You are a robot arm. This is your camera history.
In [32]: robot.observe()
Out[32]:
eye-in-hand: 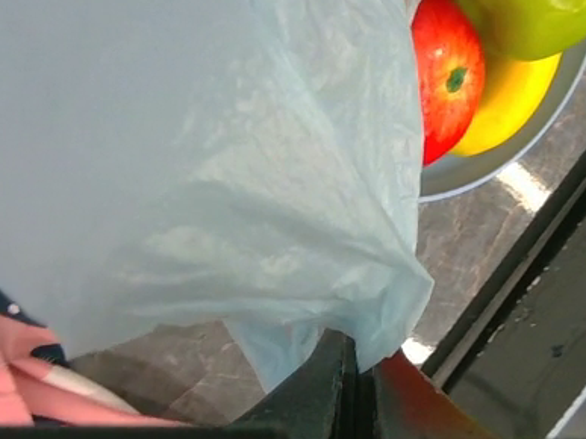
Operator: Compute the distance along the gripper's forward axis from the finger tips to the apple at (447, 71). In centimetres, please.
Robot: The apple at (447, 71) is 10.6 centimetres ahead.
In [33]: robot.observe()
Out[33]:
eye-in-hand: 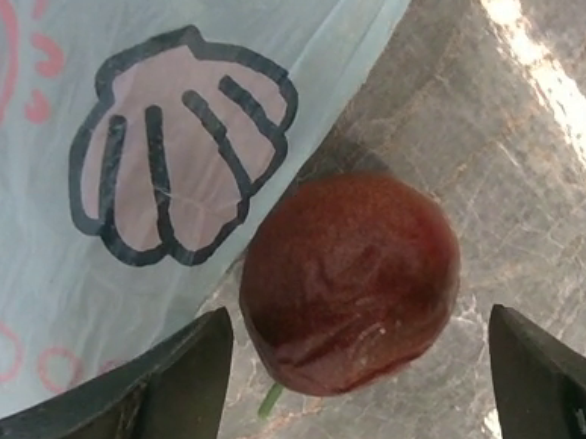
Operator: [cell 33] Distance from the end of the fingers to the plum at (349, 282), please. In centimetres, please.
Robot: It's 1.8 centimetres.
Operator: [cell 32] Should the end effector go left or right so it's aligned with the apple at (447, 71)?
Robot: The apple at (447, 71)? right.
